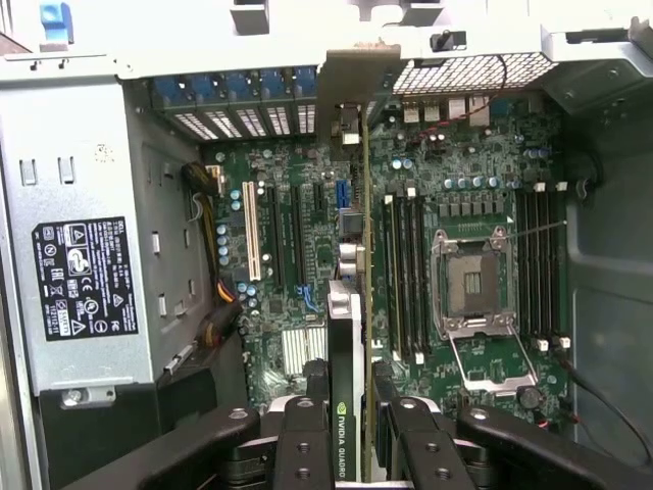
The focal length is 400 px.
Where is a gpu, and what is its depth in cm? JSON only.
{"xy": [346, 338], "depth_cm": 13.0}
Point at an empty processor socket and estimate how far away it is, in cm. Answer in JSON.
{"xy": [471, 281], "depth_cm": 37.3}
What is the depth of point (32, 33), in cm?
36.4
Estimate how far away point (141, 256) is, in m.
0.220
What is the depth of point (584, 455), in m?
0.083
